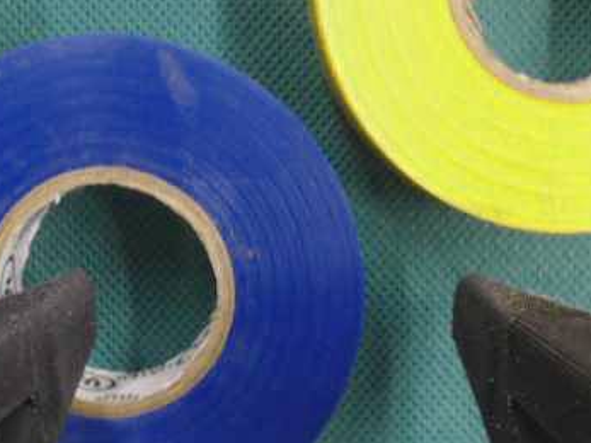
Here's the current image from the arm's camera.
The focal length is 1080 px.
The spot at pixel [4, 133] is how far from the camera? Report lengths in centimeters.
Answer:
16.1 centimeters.
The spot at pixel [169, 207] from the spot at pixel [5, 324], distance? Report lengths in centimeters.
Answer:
5.3 centimeters.
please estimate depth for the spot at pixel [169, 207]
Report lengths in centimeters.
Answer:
17.5 centimeters.
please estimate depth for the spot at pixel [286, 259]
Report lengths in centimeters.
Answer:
16.4 centimeters.
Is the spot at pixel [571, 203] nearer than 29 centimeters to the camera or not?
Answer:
Yes.
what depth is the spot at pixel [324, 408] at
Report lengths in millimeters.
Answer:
165 millimeters.
